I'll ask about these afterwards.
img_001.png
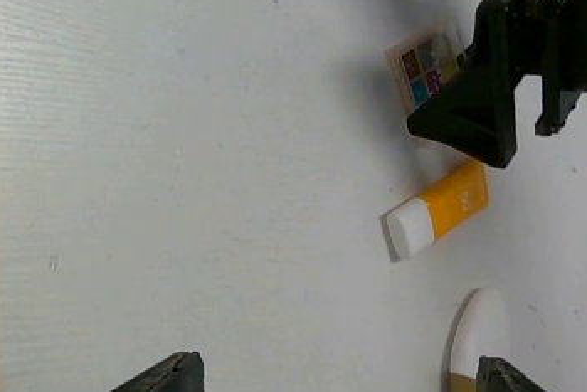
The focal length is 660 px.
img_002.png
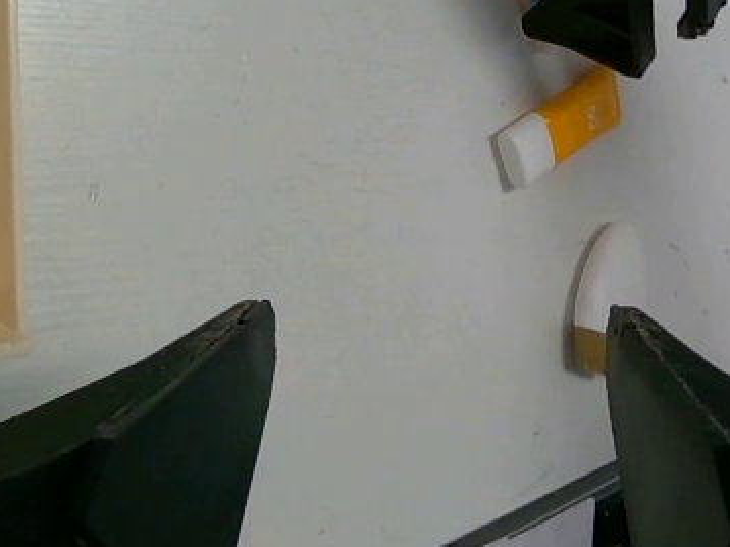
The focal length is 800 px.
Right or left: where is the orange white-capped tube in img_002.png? Right.
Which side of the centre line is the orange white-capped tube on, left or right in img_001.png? Right.
